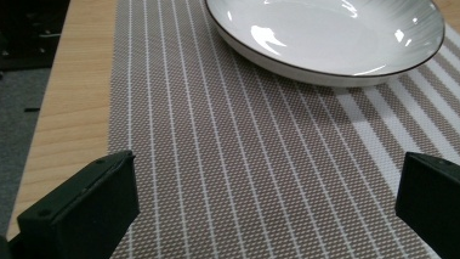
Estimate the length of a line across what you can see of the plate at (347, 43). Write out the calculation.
Physical size ≈ 14.4 cm
Edges: (228, 42), (441, 42)
Size in the image = 441 - 228 = 213 px
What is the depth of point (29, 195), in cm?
13.4
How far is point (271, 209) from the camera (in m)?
0.14
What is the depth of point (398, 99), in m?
0.19
